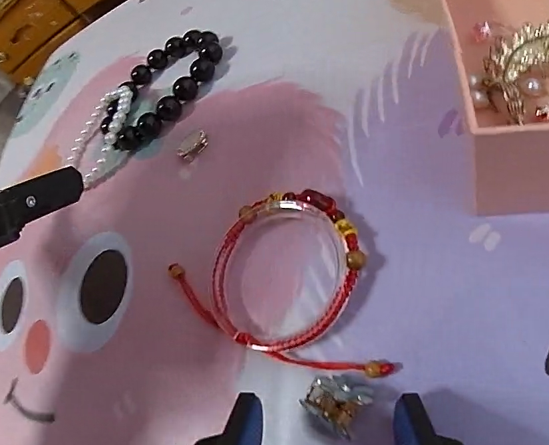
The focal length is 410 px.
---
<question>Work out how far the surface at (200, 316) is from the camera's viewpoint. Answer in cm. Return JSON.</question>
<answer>{"value_cm": 16.6}</answer>
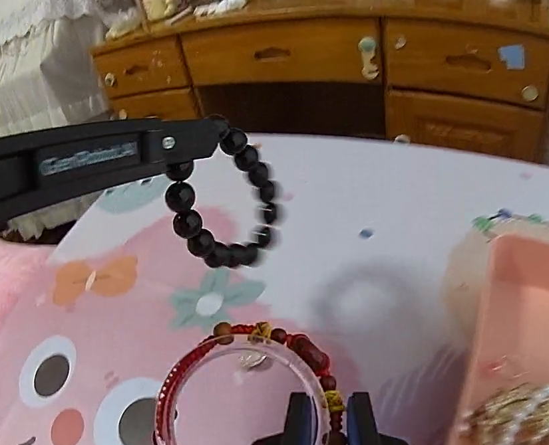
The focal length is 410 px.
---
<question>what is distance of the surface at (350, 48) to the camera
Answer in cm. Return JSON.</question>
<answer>{"value_cm": 77.9}</answer>
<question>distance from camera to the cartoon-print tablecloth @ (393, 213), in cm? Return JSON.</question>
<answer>{"value_cm": 33.8}</answer>
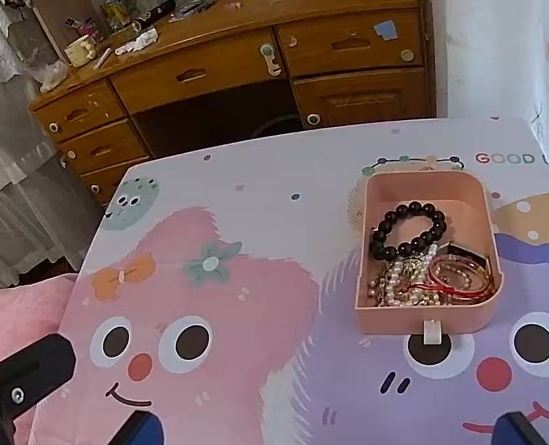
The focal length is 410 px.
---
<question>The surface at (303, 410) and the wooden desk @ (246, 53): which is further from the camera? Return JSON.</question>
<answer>{"value": "wooden desk @ (246, 53)"}</answer>
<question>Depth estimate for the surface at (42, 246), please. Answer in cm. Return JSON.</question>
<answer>{"value_cm": 155.9}</answer>
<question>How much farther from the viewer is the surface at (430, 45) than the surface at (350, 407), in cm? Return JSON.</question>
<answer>{"value_cm": 54.7}</answer>
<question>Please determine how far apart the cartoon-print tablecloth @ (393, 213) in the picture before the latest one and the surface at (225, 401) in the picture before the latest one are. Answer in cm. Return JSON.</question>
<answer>{"value_cm": 20.6}</answer>
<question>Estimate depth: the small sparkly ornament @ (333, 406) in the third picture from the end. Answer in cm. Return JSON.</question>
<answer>{"value_cm": 12.4}</answer>
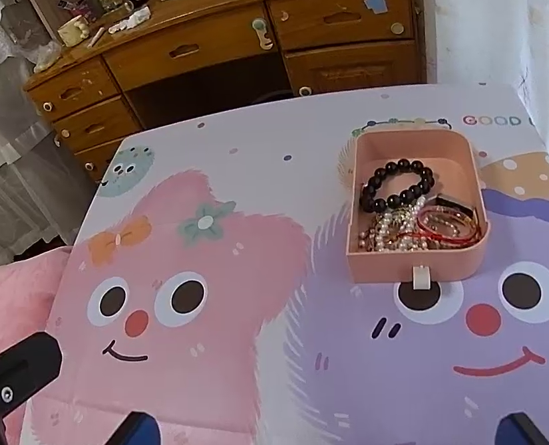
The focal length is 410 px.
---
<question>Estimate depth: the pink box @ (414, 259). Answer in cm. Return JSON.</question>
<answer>{"value_cm": 34.2}</answer>
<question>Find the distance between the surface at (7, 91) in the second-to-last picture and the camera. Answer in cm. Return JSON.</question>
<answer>{"value_cm": 113.8}</answer>
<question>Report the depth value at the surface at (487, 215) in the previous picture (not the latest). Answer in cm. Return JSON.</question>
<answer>{"value_cm": 36.5}</answer>
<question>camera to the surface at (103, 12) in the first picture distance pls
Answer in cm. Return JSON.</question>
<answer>{"value_cm": 83.9}</answer>
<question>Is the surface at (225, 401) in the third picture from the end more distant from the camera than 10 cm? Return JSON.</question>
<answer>{"value": true}</answer>
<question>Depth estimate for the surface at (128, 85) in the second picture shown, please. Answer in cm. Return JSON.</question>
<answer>{"value_cm": 109.6}</answer>
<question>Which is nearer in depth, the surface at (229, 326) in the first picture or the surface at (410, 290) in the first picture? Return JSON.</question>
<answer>{"value": "surface at (410, 290) in the first picture"}</answer>
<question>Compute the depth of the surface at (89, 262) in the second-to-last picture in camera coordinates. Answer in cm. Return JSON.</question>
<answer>{"value_cm": 57.7}</answer>
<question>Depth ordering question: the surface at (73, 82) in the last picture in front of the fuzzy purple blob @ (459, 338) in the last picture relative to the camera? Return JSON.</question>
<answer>{"value": false}</answer>
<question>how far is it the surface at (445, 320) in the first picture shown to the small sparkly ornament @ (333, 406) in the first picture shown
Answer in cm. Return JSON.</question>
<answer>{"value_cm": 4.8}</answer>
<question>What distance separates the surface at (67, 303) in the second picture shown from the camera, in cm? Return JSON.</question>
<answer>{"value_cm": 34.7}</answer>
